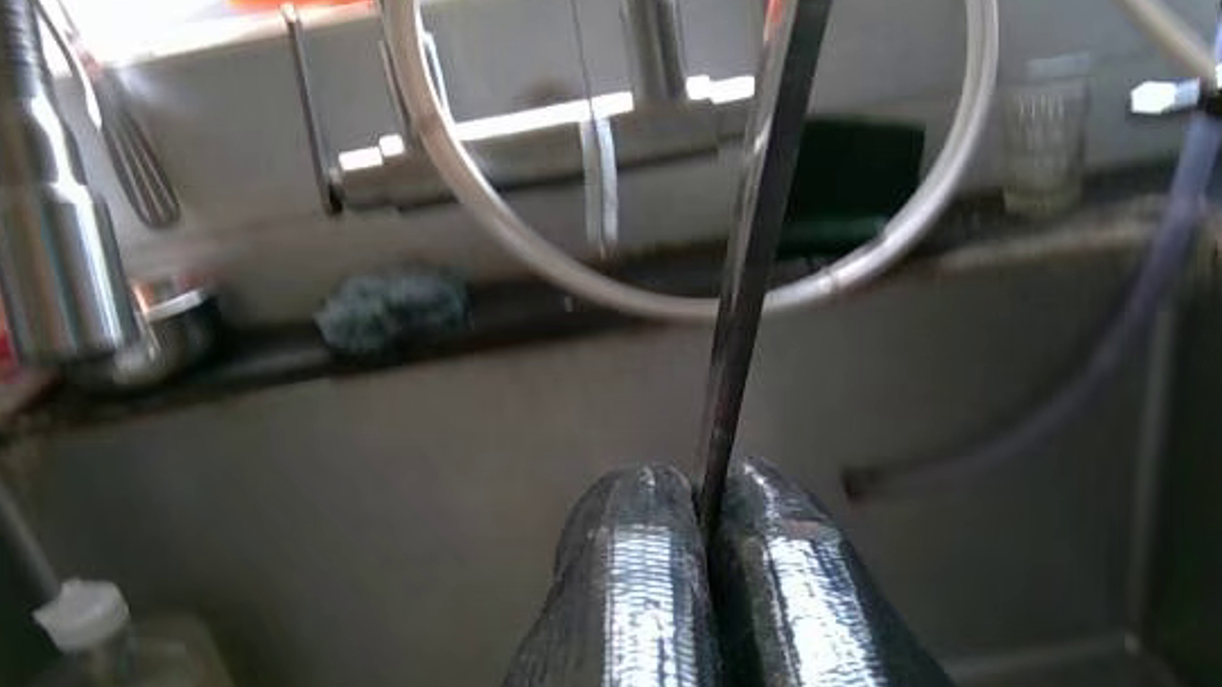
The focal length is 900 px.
What's the minimum gripper opening that fits around the small cup in centimetres?
3

real length of the small cup in centimetres?
7

